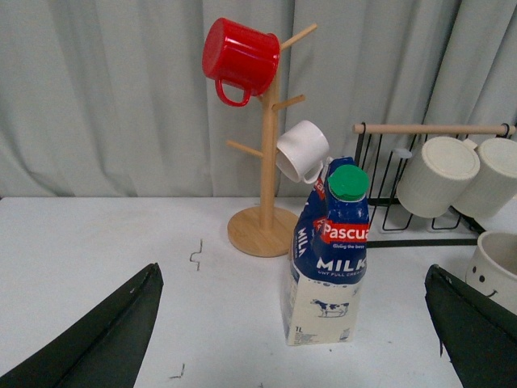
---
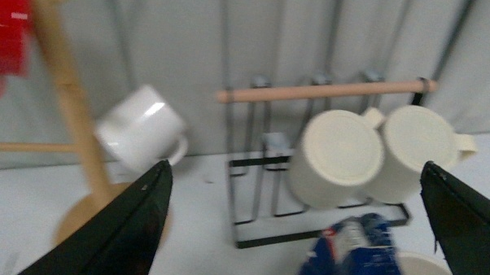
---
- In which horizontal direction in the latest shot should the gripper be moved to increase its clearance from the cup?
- Right.
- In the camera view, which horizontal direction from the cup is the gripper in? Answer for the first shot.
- Left.
